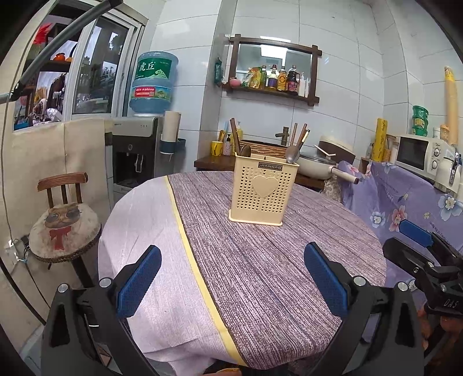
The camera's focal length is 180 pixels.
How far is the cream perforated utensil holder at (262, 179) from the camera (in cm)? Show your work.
Actual size ≈ 12.9 cm
Edges: (233, 186), (290, 193)
Apparent size = √((290 − 233)² + (193 − 186)²) = 57 px
Depth = focal length × actual size / apparent size = 180 × 12.9 / 57 = 40.7 cm
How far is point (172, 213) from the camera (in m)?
0.41
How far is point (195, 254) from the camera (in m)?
0.29
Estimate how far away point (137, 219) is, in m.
0.35
